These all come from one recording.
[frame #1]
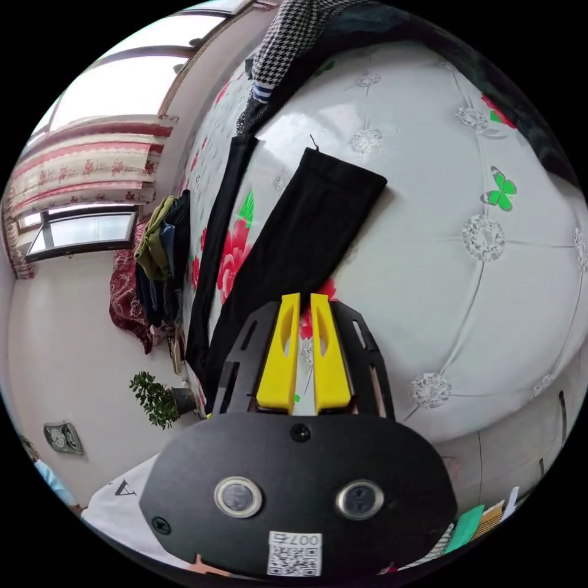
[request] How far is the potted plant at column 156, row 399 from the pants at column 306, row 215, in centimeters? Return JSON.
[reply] {"answer_cm": 150.5}
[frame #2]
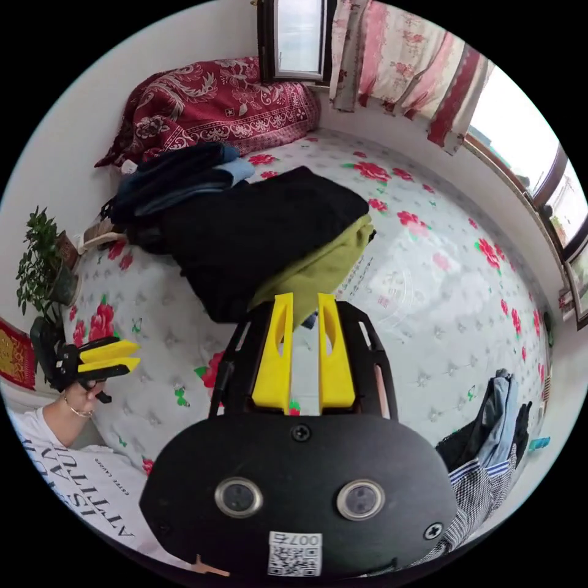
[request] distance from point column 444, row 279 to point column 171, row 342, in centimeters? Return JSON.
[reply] {"answer_cm": 91.7}
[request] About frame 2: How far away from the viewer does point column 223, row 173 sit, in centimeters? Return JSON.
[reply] {"answer_cm": 32.9}
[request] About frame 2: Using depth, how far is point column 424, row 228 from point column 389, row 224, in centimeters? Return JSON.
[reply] {"answer_cm": 19.7}
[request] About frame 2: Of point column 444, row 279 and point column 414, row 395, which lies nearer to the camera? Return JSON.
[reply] {"answer": "point column 414, row 395"}
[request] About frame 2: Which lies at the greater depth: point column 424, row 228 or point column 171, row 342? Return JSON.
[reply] {"answer": "point column 424, row 228"}
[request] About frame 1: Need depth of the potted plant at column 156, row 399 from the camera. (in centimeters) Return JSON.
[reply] {"answer_cm": 89.9}
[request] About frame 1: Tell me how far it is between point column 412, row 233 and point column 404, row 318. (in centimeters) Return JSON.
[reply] {"answer_cm": 7.2}
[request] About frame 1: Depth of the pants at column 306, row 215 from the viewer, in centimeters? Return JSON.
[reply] {"answer_cm": 18.3}
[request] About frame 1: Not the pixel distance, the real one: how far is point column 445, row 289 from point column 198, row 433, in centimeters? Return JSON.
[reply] {"answer_cm": 17.1}
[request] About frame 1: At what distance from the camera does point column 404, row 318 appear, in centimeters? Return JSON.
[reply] {"answer_cm": 13.1}
